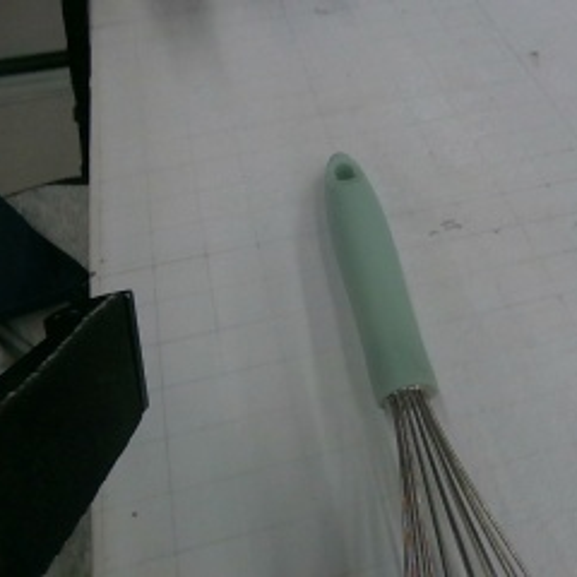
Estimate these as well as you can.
Q: i wonder if the pale green handle is wider than 9.5 mm
True or false?
A: true
Q: hey which is further back, the whisk or the pale green handle
A: pale green handle
